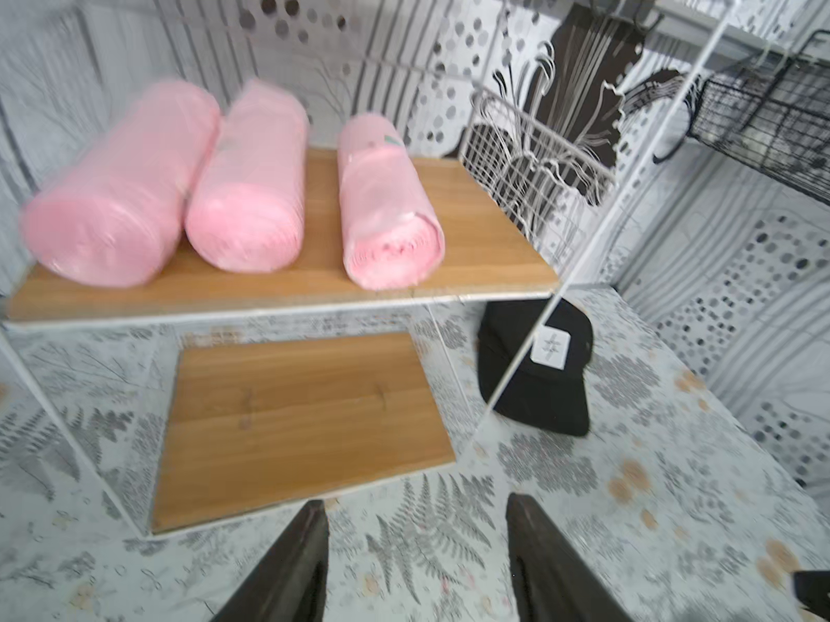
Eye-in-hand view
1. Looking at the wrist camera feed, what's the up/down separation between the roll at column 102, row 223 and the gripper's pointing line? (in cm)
5.6 centimeters up.
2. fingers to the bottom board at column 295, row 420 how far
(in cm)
About 33.0 centimeters.
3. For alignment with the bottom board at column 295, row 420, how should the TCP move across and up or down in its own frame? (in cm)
13.3 centimeters left, 18.9 centimeters down.
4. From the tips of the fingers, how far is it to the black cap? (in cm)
About 42.7 centimeters.
